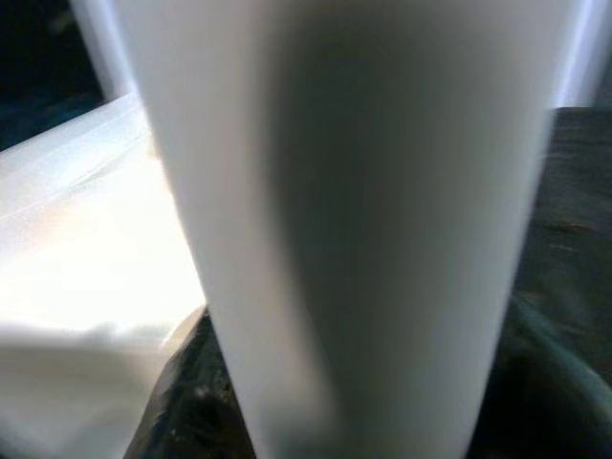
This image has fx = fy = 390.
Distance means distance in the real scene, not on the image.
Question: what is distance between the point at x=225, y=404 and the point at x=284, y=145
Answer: 1.6 inches

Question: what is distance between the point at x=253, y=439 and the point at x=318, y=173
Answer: 1.9 inches

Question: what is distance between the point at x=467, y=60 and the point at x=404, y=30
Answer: 0.4 inches

